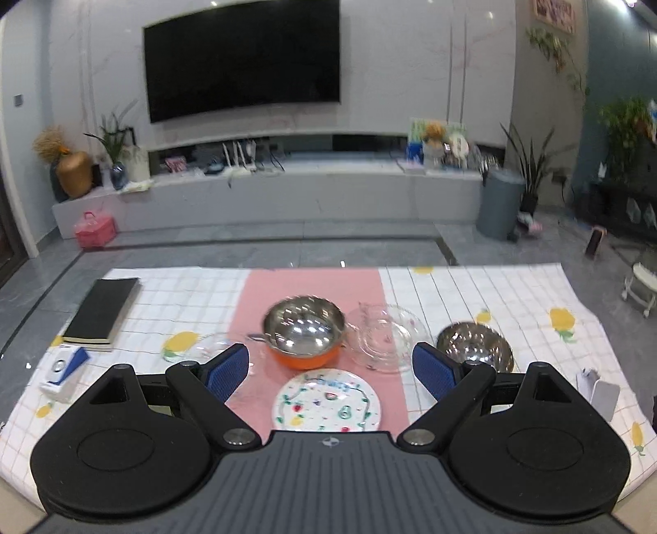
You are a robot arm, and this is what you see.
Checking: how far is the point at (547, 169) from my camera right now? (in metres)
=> ~1.56 metres.
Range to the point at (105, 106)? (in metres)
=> ~1.36 metres.
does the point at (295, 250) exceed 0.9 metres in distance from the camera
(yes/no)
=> Yes.
